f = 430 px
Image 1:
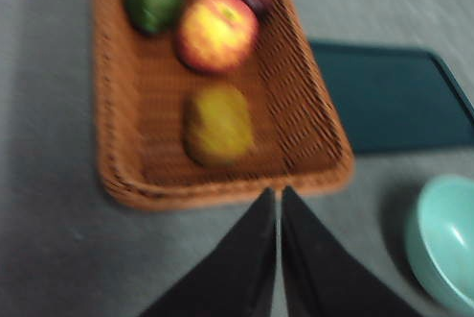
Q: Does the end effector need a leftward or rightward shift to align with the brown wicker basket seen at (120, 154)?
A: Left.
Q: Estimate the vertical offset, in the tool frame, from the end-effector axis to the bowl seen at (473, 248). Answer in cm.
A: Down by 21.5 cm.
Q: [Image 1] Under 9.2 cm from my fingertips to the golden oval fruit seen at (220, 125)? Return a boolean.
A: False
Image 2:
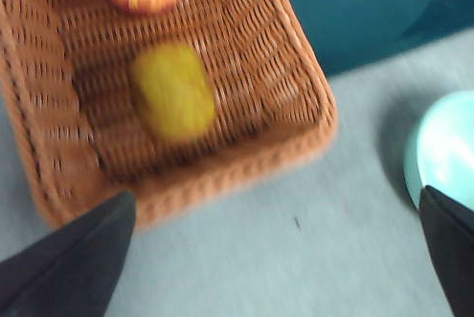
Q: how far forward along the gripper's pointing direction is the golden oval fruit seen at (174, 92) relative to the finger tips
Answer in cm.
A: 16.4 cm.
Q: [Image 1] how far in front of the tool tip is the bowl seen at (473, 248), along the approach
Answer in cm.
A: 24.0 cm.
